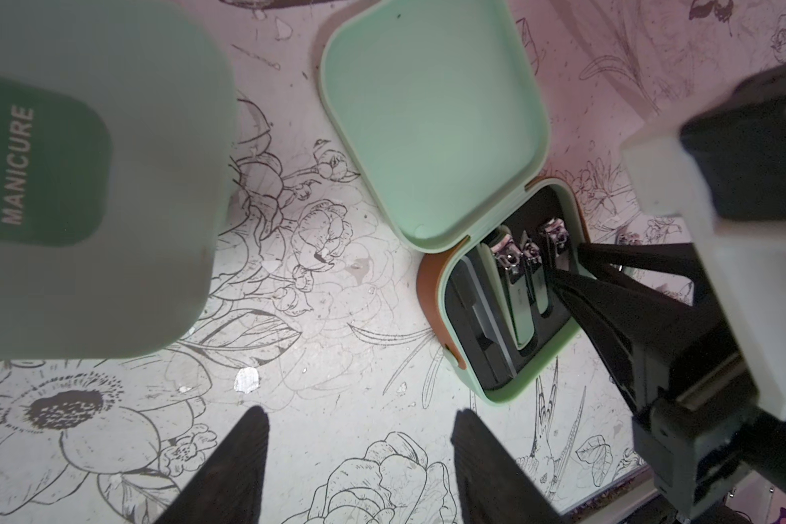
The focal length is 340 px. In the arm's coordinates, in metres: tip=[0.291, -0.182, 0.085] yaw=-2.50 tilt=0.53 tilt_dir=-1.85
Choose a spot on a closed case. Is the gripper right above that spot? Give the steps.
Closed case: pixel (55, 166)
Spot straight below the gripper: (298, 326)
Gap right in the picture ≈ -0.074 m
Gap up in the picture ≈ 0.069 m
Picture right, in the arm's axes = (cos(yaw), sin(yaw)) = (cos(-2.50), sin(-2.50)) = (-0.801, -0.598)
Picture up, in the arm's axes = (-sin(yaw), cos(yaw)) = (0.598, -0.801)
Move = gap right * picture right + gap up * picture up = -0.074 * (-0.801, -0.598) + 0.069 * (0.598, -0.801) = (0.101, -0.011) m
Goal = tip + move = (0.291, -0.182) + (0.101, -0.011) = (0.392, -0.193) m
Distance to move = sqrt(0.101^2 + (-0.011)^2) = 0.102 m
Lined up (within 0.02 m)? 0.102 >= 0.02, so no
